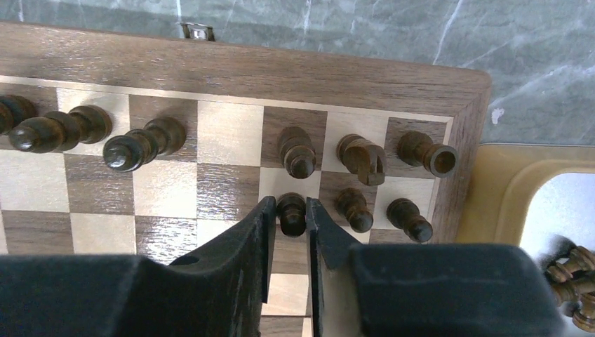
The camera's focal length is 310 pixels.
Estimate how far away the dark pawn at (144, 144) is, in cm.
10.9
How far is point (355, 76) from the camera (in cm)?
14.4
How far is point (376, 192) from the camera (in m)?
0.16
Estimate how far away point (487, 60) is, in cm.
17.2
